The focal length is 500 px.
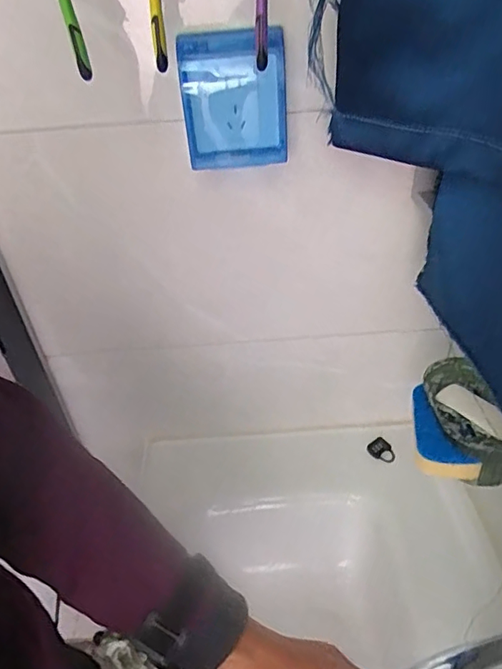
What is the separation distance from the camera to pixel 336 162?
0.56 m

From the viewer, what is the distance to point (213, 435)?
81.0 centimetres

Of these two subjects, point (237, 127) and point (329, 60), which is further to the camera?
point (237, 127)

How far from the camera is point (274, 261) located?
64.3 centimetres

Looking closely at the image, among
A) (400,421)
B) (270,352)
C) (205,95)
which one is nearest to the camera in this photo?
(205,95)

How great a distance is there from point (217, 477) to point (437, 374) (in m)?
0.39

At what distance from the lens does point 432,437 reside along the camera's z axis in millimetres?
517

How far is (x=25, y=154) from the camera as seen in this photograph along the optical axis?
54.3cm

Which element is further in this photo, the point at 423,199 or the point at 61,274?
the point at 61,274

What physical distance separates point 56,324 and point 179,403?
21.4 cm

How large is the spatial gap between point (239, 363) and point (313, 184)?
0.916 feet

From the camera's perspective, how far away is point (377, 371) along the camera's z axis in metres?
0.76

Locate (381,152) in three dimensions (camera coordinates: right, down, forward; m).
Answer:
(0.115, -0.161, 0.440)

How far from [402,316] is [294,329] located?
0.497ft

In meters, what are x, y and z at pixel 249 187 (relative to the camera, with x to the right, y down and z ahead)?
(-0.001, -0.166, 0.564)

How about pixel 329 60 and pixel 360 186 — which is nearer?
pixel 329 60

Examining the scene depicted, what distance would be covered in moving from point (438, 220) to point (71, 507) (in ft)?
1.31

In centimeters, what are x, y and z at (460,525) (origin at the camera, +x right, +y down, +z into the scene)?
(28.6, 26.1, 68.1)

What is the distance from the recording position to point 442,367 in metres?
0.58

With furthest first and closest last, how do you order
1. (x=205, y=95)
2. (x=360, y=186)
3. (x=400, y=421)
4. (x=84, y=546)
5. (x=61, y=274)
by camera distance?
(x=400, y=421) → (x=61, y=274) → (x=360, y=186) → (x=205, y=95) → (x=84, y=546)

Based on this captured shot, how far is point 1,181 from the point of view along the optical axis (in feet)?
1.85

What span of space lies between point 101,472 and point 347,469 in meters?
0.47

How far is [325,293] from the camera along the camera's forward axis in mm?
683
